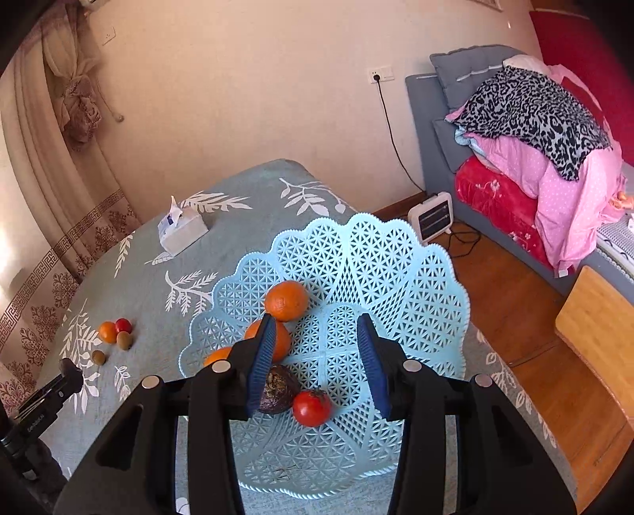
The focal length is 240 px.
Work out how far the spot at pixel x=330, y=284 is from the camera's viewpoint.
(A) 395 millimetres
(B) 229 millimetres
B
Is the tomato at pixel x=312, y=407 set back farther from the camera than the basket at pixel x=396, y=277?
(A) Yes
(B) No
B
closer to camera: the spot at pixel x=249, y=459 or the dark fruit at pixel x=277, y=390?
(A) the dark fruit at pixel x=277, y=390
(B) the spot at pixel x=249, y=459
B
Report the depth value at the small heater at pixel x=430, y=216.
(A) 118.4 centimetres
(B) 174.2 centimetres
A
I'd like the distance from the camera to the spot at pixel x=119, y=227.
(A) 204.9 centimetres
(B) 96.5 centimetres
B
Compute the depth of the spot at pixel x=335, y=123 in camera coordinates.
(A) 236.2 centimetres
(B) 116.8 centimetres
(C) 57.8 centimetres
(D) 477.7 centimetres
B
